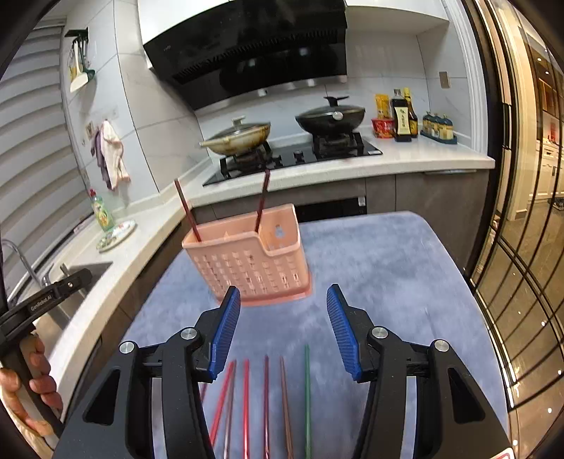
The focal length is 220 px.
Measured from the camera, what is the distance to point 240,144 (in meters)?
0.853

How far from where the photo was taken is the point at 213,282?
36.5 cm

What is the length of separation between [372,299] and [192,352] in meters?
0.315

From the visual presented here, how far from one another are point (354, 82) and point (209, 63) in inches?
30.58

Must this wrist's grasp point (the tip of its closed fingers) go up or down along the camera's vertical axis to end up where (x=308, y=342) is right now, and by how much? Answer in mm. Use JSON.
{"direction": "down", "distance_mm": 116}

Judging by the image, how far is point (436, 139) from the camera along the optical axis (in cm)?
83.5

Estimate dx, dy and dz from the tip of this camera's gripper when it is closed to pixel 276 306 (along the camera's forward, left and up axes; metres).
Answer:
(0.236, 0.012, -0.083)

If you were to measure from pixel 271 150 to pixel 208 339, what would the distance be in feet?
3.865

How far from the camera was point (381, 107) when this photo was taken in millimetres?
973

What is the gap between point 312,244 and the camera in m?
0.484

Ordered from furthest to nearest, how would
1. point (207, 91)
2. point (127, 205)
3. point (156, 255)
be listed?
point (207, 91), point (127, 205), point (156, 255)

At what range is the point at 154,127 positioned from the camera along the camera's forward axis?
2.501 feet

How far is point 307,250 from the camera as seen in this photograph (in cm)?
47.2

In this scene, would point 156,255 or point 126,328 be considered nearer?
point 126,328

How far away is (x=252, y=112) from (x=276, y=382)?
127.4cm

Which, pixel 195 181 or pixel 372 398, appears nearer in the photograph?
pixel 372 398

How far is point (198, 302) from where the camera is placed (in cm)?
41.5

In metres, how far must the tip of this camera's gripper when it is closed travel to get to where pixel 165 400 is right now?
0.094

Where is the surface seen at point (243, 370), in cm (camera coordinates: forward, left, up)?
(27.4, 5.8, -19.4)

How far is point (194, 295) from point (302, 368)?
0.286 metres

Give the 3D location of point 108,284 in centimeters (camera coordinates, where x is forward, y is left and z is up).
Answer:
(42.2, 45.4, -12.3)

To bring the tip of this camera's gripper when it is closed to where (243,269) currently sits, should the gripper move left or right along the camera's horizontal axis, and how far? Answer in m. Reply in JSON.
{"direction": "left", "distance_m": 0.063}

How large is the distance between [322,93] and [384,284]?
3.656 ft

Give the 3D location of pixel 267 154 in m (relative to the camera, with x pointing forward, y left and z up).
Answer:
(1.006, 0.078, 0.399)

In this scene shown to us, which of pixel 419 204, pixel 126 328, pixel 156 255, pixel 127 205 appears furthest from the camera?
pixel 127 205

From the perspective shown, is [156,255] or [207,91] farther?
[207,91]

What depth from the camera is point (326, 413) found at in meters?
0.196
